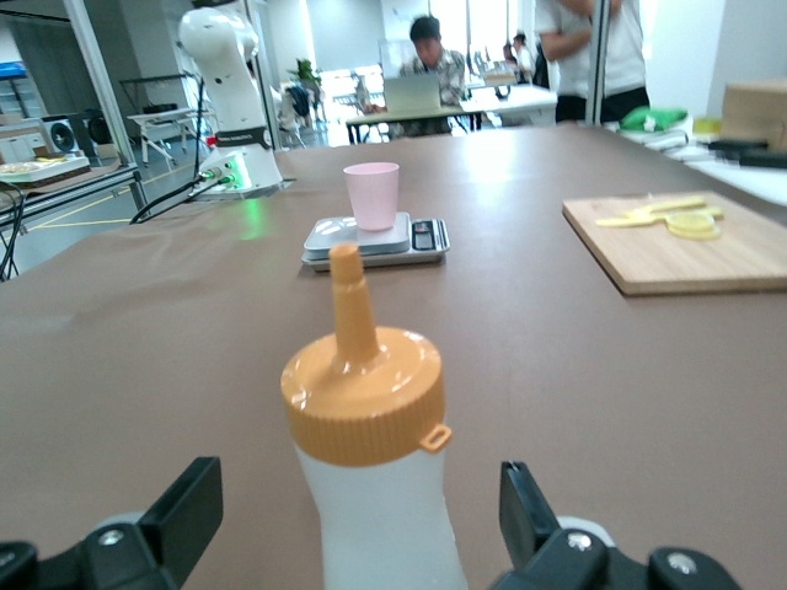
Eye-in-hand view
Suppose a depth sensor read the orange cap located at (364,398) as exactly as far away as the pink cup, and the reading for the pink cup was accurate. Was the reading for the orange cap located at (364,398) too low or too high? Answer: too high
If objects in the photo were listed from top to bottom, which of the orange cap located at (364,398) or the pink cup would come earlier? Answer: the pink cup
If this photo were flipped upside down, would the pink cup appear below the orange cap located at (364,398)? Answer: yes
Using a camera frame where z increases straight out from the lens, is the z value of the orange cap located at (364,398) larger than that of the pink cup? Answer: no
